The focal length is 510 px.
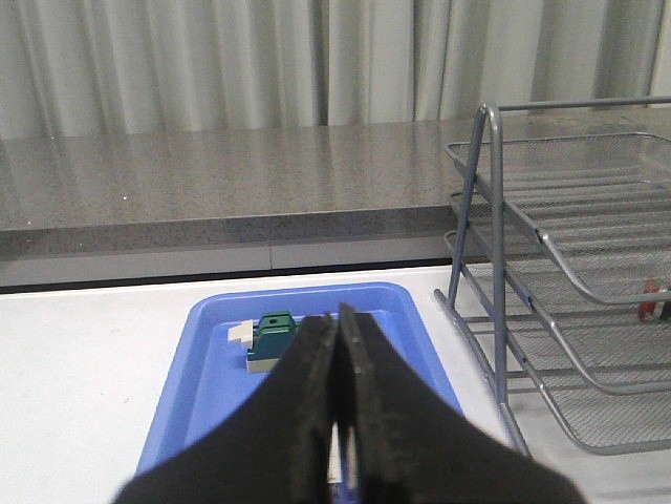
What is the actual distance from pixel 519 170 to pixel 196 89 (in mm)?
790

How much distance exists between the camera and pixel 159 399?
18.66 inches

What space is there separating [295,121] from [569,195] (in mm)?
790

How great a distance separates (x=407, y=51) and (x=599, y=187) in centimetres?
69.6

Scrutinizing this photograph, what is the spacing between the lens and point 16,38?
1.155 m

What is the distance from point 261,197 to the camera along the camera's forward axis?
788mm

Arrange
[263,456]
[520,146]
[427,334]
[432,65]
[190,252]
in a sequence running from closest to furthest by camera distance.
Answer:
[263,456] → [427,334] → [520,146] → [190,252] → [432,65]

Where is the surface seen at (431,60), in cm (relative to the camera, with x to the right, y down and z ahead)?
(21.7, -38.3, 117.6)

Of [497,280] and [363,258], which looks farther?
[363,258]

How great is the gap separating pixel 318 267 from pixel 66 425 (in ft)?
1.246

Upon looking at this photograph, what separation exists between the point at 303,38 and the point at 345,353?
3.697 feet

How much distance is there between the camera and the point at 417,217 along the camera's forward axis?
28.96 inches

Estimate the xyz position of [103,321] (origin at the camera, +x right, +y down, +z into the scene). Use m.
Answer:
(-0.297, 0.119, 0.660)

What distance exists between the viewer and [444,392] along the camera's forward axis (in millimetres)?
469

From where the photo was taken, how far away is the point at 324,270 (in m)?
0.770

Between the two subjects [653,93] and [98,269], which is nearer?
[98,269]

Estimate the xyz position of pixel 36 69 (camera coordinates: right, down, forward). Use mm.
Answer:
(-686, -362, 1185)

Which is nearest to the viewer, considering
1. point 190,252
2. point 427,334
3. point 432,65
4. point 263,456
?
point 263,456

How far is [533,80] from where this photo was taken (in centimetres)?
121.1

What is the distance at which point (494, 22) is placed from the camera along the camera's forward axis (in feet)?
3.914

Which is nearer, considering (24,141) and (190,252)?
(190,252)

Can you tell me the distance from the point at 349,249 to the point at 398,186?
140mm

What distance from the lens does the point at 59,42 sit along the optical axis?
114.1 centimetres
